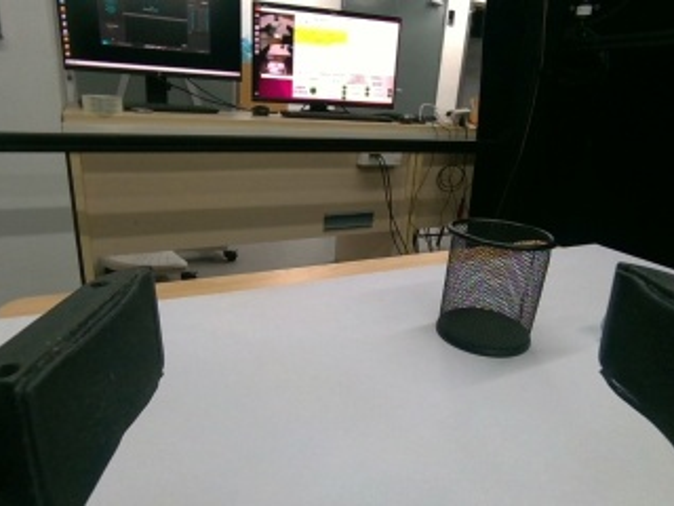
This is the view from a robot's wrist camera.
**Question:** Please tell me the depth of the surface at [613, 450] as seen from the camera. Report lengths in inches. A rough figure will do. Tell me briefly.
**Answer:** The distance from the camera to the surface at [613, 450] is 11 inches.

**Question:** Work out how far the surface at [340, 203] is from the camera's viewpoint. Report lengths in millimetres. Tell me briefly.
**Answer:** From where the picture was taken, the surface at [340, 203] is about 1708 millimetres away.

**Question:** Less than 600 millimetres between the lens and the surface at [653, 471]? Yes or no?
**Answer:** yes

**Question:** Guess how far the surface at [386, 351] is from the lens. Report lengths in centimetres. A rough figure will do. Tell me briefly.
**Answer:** From the lens, the surface at [386, 351] is about 38 centimetres away.

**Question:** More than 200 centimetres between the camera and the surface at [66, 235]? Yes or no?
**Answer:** no

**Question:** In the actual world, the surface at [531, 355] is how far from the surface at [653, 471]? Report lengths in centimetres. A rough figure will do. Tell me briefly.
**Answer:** Going straight from the surface at [531, 355] to the surface at [653, 471] covers 13 centimetres.

